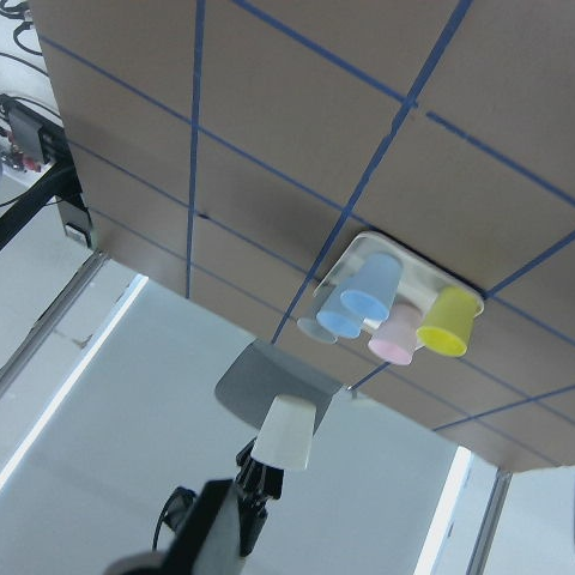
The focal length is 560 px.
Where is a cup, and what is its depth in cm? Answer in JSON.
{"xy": [395, 340], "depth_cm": 90.2}
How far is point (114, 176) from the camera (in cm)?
100.4
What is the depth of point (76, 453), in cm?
225.6
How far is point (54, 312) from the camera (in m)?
1.280
